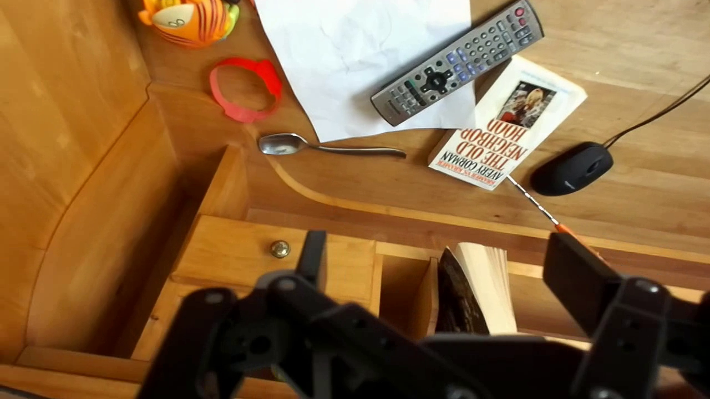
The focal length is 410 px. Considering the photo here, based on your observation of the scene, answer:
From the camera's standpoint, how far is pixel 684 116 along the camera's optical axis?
0.48 meters

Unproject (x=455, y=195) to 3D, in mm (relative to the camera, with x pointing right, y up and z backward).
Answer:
(148, 8, -617)

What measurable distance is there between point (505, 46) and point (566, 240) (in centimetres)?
33.7

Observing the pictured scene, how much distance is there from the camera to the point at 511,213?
25.04 inches

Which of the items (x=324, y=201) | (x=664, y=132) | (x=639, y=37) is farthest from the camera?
(x=324, y=201)

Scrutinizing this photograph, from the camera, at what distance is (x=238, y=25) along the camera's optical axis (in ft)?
1.45

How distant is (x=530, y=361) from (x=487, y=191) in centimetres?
54.2

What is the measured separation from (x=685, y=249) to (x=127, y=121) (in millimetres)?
841

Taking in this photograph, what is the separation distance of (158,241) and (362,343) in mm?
576

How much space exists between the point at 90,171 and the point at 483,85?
44.1 centimetres

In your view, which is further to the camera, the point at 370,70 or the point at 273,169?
the point at 273,169

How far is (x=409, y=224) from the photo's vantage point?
0.66 metres

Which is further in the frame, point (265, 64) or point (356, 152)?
point (356, 152)

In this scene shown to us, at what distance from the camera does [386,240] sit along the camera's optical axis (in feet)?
2.17

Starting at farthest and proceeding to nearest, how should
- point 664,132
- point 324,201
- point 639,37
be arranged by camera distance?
point 324,201 > point 664,132 > point 639,37

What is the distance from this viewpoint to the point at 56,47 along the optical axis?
357 millimetres

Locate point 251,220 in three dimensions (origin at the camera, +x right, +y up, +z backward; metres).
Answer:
(-0.171, -0.031, -0.654)

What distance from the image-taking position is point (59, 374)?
31.3cm

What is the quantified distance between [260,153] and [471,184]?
0.31 metres

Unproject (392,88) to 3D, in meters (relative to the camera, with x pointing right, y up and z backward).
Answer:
(0.039, 0.127, -0.461)

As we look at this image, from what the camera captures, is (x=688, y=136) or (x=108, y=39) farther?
(x=688, y=136)

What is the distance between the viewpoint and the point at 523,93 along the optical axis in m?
0.46

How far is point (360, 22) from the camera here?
42.5 cm
